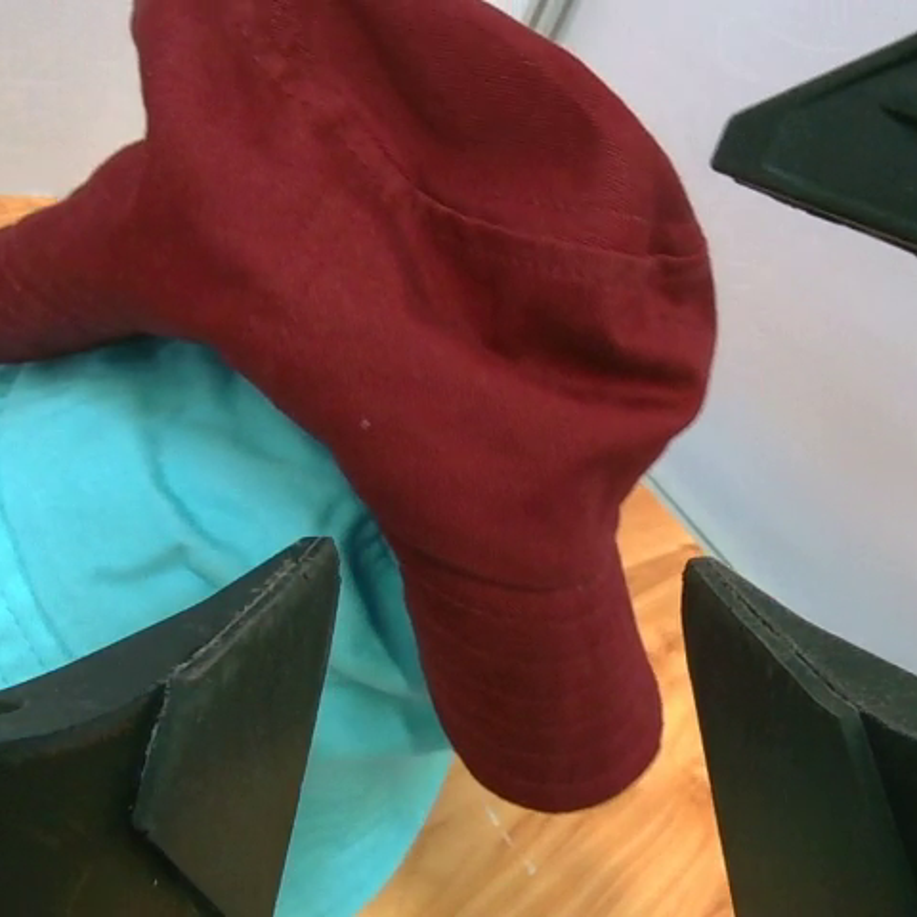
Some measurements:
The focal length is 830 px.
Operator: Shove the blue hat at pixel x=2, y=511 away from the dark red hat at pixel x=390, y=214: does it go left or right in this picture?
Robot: left
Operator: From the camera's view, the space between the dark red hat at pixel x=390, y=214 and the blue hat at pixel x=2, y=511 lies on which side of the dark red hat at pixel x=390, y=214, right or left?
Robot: left
